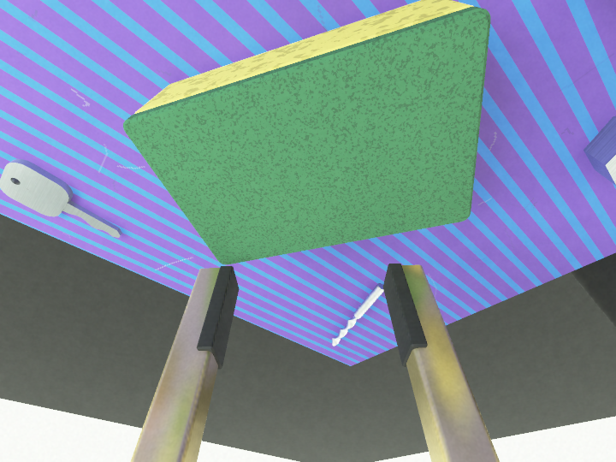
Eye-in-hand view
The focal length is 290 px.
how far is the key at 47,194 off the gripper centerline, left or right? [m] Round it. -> Left: 0.13 m
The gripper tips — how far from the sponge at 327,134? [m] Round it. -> 0.06 m
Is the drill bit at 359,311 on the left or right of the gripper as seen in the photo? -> Right
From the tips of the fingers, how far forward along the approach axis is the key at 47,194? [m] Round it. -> 0.05 m
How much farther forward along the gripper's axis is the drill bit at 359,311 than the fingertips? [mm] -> 41 mm
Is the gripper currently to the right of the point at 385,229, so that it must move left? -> No
